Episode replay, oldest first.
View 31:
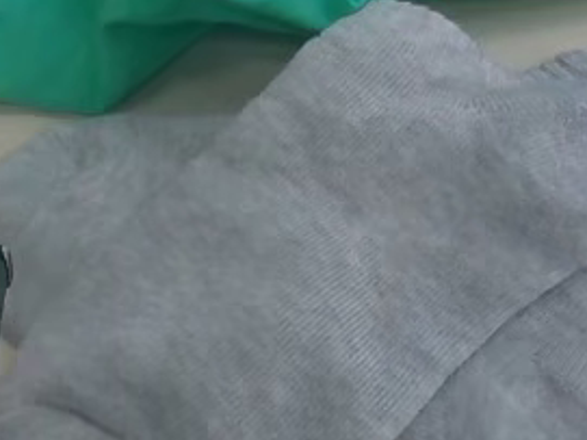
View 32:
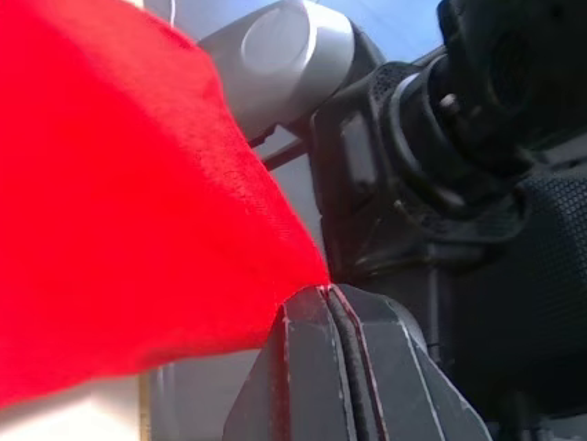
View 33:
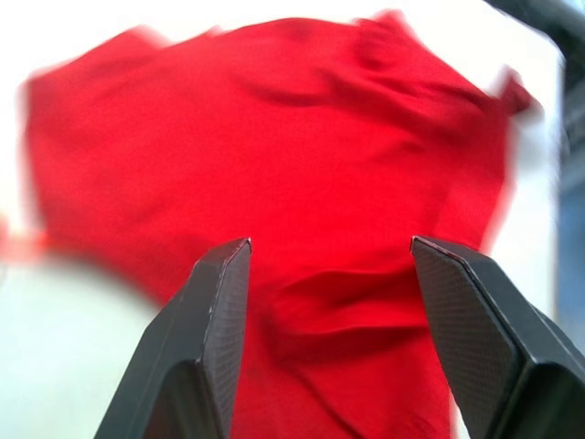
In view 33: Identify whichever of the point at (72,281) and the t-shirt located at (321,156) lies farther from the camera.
t-shirt located at (321,156)

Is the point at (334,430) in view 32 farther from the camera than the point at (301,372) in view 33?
Nope.

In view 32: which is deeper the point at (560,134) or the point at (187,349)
point at (560,134)

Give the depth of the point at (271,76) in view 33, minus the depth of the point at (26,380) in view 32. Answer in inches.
5.4

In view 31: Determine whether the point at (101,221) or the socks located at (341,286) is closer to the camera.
socks located at (341,286)

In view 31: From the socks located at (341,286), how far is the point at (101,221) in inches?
2.7

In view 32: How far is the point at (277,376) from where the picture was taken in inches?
2.7

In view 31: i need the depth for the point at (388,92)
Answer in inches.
8.2

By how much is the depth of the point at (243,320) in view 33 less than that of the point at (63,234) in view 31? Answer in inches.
5.0

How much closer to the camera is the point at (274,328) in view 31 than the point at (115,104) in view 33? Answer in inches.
1.4

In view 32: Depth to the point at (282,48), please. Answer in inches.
13.0

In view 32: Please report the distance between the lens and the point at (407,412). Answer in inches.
2.4

